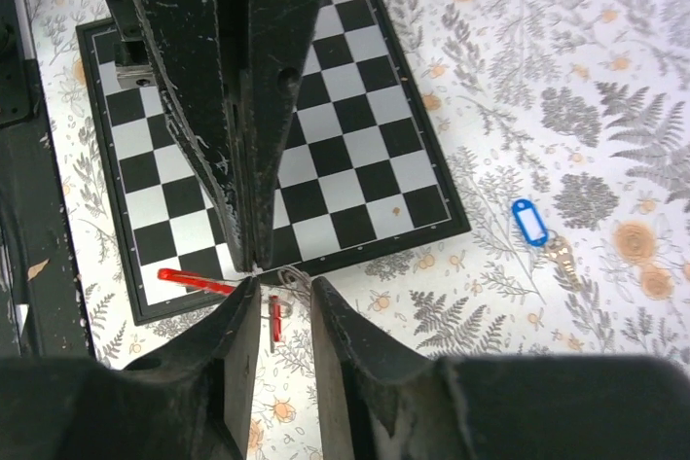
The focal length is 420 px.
how far r the fingers from the chessboard located at (367, 203)
(a) 15.0 centimetres
(b) 25.8 centimetres
=> b
Does the end effector need a leftward or rightward shift to align with the floral table cover located at (554, 73)?
(a) left
(b) right
=> b
